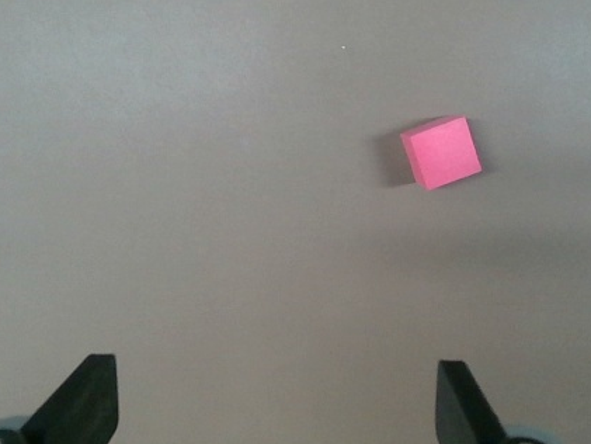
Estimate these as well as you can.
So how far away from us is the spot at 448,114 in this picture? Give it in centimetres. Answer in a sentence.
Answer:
The range from the camera to the spot at 448,114 is 59.4 cm.
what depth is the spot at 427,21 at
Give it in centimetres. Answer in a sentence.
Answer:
The depth of the spot at 427,21 is 57.3 cm.
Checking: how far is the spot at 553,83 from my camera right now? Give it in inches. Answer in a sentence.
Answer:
Looking through the camera, the spot at 553,83 is about 22.9 in away.
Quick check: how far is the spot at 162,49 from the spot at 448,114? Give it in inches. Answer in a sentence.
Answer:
Taking depth into account, the spot at 162,49 and the spot at 448,114 are 12.8 in apart.
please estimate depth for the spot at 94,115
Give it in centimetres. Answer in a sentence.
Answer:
Along the camera's viewing axis, the spot at 94,115 is 60.7 cm out.
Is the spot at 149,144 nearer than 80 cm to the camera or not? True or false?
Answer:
True.
